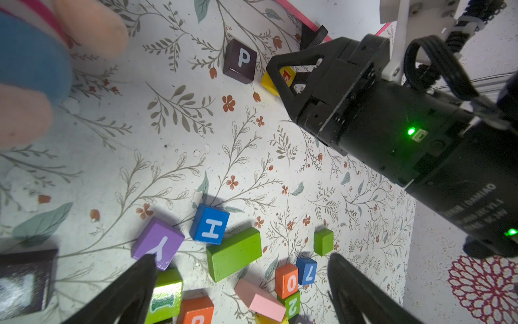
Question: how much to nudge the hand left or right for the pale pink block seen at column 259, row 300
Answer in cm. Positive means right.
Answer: 1.4

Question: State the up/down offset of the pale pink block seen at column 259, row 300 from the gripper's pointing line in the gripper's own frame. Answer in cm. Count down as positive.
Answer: 11.9

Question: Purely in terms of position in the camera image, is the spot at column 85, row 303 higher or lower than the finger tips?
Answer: lower

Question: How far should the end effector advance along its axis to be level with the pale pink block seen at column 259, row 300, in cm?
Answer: 4.4

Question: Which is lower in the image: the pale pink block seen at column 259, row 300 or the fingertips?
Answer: the pale pink block seen at column 259, row 300

